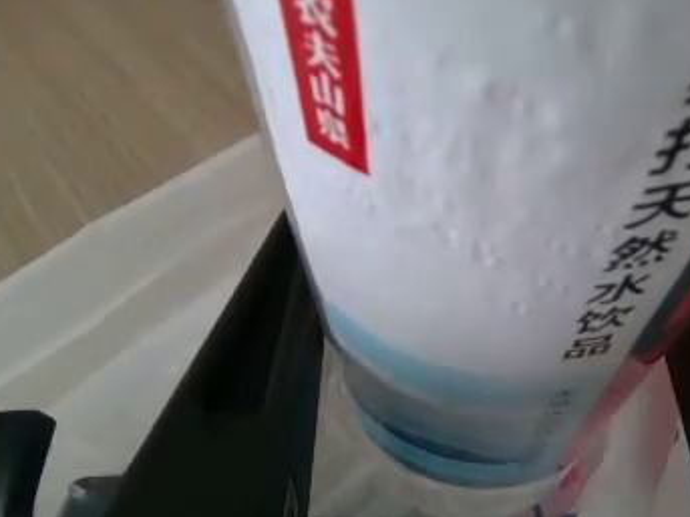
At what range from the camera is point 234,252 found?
0.805 ft

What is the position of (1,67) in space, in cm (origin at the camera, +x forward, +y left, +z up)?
(42.6, 21.1, 11.9)

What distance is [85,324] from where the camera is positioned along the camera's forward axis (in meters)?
0.224

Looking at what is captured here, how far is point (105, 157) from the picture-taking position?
0.352m

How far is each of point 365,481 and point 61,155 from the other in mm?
249

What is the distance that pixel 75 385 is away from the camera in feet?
0.719

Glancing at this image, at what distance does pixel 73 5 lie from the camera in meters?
0.456

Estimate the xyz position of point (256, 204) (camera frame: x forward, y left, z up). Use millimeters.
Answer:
(257, 33, 21)

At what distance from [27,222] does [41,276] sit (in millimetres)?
123

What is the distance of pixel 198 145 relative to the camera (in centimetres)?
34.3

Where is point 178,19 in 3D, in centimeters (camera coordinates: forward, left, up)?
(42.0, 10.3, 15.1)

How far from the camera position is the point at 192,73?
38.3cm

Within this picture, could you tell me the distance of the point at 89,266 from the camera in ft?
0.763

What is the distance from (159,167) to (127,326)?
133mm

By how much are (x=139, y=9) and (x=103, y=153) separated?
0.136 meters

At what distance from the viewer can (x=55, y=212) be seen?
1.096ft
